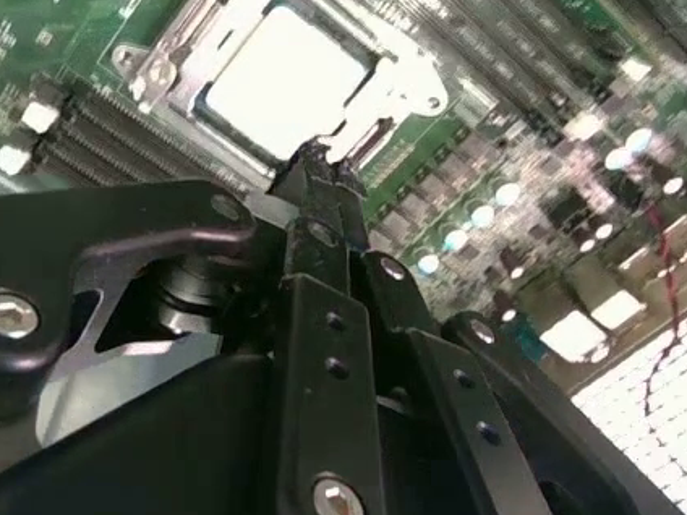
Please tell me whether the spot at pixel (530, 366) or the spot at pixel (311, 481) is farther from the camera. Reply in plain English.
Of the spot at pixel (530, 366) and the spot at pixel (311, 481), the one sitting further away is the spot at pixel (530, 366).

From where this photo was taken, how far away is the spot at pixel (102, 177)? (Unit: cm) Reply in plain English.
Along the camera's viewing axis, the spot at pixel (102, 177) is 23.3 centimetres out.

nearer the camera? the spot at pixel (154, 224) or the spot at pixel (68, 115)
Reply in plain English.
Depth-wise, of the spot at pixel (154, 224) and the spot at pixel (68, 115), the nearer is the spot at pixel (154, 224).

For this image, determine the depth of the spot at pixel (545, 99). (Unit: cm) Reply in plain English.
Seen from the camera, the spot at pixel (545, 99) lies at a depth of 23.1 centimetres.

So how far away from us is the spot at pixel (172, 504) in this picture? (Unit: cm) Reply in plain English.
The spot at pixel (172, 504) lies at roughly 6.2 centimetres from the camera.

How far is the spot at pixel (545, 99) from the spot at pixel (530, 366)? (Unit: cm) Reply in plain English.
The spot at pixel (545, 99) and the spot at pixel (530, 366) are 14.2 centimetres apart.

